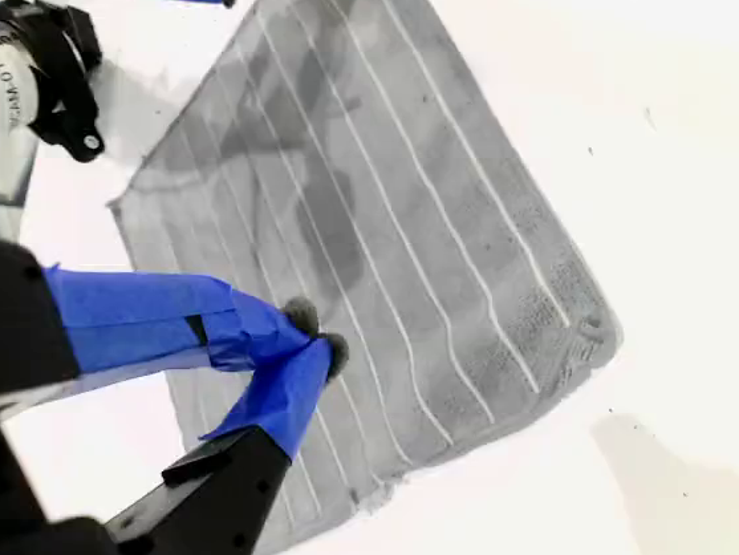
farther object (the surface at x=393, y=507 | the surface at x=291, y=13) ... The surface at x=291, y=13.
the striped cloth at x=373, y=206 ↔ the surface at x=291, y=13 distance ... 5.5 inches.
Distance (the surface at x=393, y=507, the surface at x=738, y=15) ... 9.8 inches.
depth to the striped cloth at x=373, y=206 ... 12.1 inches.
